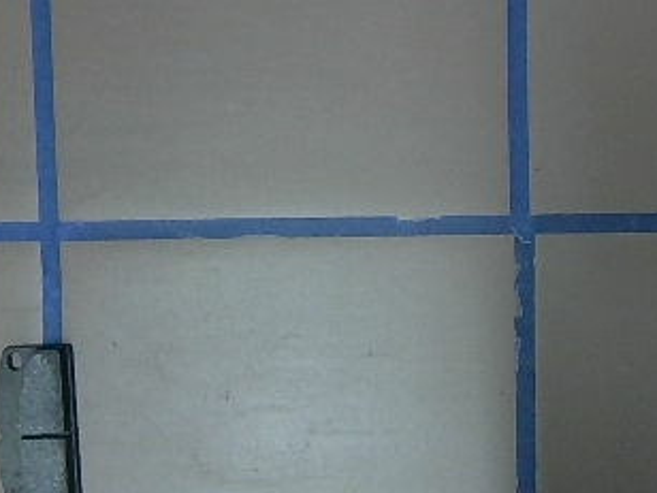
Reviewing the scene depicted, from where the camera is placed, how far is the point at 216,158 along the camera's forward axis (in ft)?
1.679

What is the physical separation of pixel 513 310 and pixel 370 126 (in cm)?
11.8

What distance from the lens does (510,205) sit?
19.35 inches

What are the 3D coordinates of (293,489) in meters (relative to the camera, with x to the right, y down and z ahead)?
(-0.017, 0.125, 0.514)

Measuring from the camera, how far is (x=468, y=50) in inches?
19.33

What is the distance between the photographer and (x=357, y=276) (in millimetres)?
504

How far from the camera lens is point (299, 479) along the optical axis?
0.513 meters

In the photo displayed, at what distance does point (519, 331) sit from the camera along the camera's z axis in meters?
0.494

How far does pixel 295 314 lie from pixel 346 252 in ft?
0.135

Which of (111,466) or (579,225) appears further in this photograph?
(111,466)

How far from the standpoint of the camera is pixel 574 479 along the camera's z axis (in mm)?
493

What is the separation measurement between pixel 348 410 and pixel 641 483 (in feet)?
0.504

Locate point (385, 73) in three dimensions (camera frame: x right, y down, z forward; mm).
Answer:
(29, -87, 497)

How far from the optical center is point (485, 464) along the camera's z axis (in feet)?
1.638

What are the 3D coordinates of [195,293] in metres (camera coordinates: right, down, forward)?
(-0.067, 0.024, 0.516)

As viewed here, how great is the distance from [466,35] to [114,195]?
0.196 meters

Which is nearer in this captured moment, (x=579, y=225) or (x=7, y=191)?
(x=579, y=225)

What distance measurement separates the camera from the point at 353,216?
50.3 cm

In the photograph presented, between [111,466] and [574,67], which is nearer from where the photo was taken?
[574,67]

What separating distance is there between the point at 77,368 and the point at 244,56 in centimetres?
18.1

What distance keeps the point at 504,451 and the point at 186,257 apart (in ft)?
0.623
